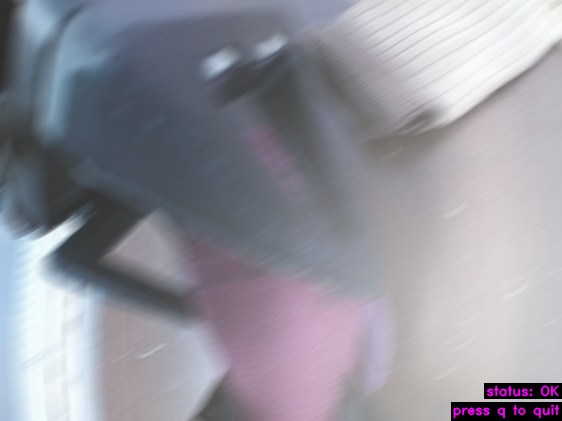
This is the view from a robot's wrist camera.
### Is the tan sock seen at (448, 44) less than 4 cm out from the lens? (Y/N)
N

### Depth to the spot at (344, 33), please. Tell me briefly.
Depth: 11 cm.

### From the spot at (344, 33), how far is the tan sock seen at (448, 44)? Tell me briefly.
Straight line: 4 cm.

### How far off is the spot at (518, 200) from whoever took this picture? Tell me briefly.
Close to 8 cm.

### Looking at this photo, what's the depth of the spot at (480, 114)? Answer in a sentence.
The camera is 10 cm from the spot at (480, 114).

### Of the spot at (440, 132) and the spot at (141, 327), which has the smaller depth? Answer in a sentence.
The spot at (440, 132) is closest.

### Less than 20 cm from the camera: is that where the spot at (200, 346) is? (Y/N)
Y

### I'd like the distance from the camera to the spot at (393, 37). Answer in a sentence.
Its depth is about 10 cm.

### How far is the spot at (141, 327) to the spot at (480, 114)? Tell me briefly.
Roughly 18 cm in a straight line.

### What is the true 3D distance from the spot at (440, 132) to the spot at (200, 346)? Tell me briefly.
approx 13 cm

